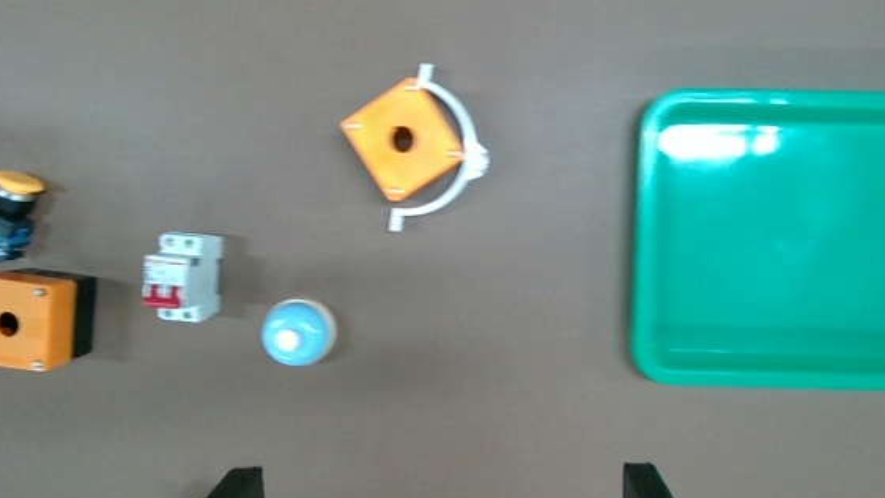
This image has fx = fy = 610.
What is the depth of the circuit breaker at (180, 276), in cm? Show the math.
Actual span ~ 6.4 cm
Edges: (144, 275), (218, 279)
Span in the image = sqrt((218 - 144)**2 + (279 - 275)**2) = 74 px
Depth = focal length * actual span / span in the image = 610 * 6.4 / 74 = 52.8 cm
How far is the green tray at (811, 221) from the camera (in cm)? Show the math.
Actual span ~ 26.2 cm
Edges: (807, 386), (812, 92)
Span in the image = sqrt((812 - 807)**2 + (386 - 92)**2) = 294 px
Depth = focal length * actual span / span in the image = 610 * 26.2 / 294 = 54.4 cm
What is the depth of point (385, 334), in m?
0.58
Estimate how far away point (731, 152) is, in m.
0.55
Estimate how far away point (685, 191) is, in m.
0.56
